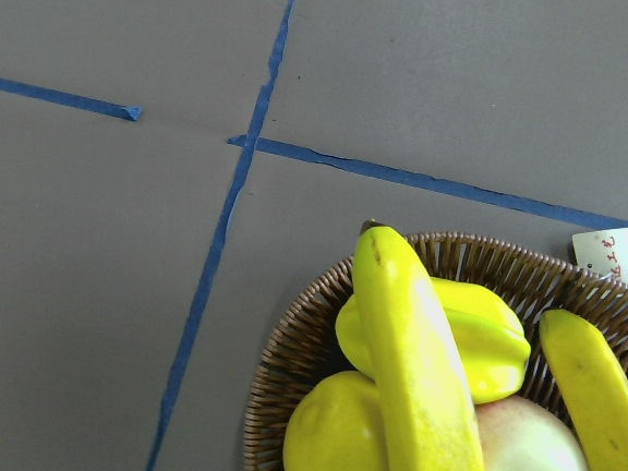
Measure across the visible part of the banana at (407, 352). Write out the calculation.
Actual span ~ 3.6 cm
Endpoints: (373, 359), (454, 343)
Span in pixels = sqrt((454 - 373)**2 + (359 - 343)**2) = 83 px
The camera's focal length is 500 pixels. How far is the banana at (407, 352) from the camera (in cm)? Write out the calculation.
Distance = focal length * actual span / span in pixels = 500 * 3.6 / 83 = 21.7 cm
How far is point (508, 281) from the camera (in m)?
0.303
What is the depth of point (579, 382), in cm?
26.2
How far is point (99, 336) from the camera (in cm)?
35.6
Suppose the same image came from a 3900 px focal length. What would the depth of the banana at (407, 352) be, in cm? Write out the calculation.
Distance = focal length * actual span / span in pixels = 3900 * 3.6 / 83 = 169.2 cm
